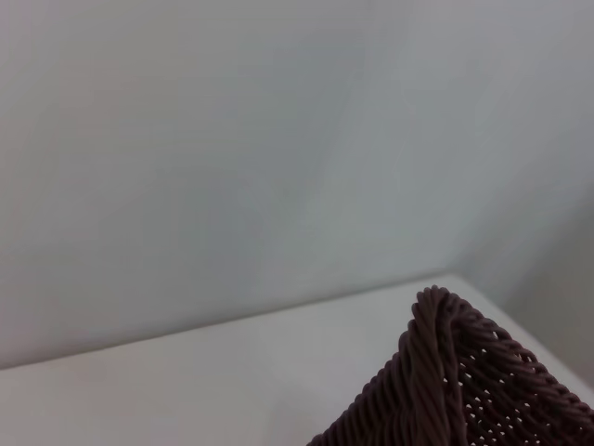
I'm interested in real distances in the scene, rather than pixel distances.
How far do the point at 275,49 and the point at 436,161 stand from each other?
0.260 m

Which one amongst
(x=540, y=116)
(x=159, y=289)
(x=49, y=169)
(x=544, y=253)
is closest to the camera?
(x=49, y=169)

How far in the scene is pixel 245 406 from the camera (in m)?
0.459

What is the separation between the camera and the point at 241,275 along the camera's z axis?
506mm

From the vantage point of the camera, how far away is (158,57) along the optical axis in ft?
1.040

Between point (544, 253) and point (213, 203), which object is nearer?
point (213, 203)

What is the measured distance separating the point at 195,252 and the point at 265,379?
0.443ft

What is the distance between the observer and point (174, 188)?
1.274 feet

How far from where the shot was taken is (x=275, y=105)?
0.392 meters

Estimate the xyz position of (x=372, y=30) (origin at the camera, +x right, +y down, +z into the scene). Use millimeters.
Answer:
(57, -137, 399)

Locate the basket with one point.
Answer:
(445, 381)

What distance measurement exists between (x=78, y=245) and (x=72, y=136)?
0.085 meters

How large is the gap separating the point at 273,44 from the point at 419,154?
230mm

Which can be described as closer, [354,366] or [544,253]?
[354,366]

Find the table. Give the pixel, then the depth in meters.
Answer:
[187,373], 0.459 meters

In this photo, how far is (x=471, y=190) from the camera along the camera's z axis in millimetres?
647

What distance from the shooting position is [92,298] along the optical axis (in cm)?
41.4

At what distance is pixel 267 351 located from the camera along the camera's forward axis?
1.733 feet

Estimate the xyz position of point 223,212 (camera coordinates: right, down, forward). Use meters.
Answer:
(-0.052, -0.010, 0.434)
